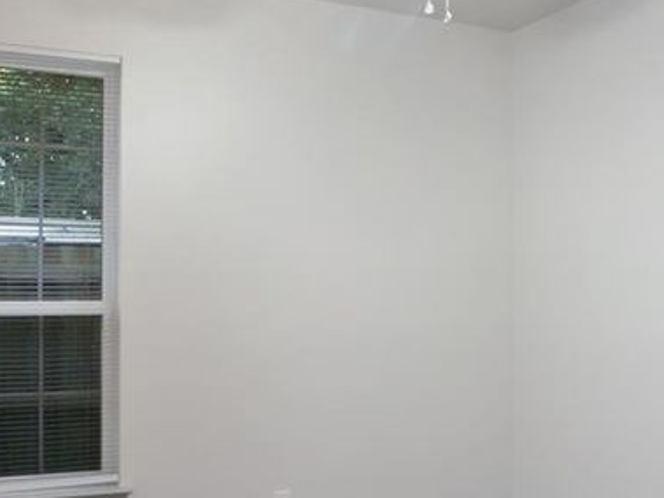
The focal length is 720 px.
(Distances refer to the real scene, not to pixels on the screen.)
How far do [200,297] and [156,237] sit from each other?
306 millimetres

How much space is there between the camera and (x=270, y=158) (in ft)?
10.3

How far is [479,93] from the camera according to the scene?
3.74 metres

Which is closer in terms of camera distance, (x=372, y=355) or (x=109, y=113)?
(x=109, y=113)

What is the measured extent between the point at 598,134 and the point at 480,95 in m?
0.61

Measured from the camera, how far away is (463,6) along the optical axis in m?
3.47

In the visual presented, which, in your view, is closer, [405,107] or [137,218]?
[137,218]

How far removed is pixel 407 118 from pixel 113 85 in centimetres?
139

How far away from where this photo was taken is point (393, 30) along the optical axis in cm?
351

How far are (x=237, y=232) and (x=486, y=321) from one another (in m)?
1.38

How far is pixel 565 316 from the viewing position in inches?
138

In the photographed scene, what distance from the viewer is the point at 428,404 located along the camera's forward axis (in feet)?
11.4

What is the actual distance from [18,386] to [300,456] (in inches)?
48.9

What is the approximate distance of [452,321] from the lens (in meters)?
3.58

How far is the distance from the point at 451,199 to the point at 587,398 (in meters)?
1.08

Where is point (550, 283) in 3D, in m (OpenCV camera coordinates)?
(0.98, 0.17, 3.58)

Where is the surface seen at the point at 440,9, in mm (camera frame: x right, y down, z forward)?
(451, -1059, 3423)

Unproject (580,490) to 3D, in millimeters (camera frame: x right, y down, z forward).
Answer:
(1068, 1074, 3359)

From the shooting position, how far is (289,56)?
322 cm

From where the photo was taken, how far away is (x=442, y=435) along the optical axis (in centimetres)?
351

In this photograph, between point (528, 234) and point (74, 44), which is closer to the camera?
point (74, 44)
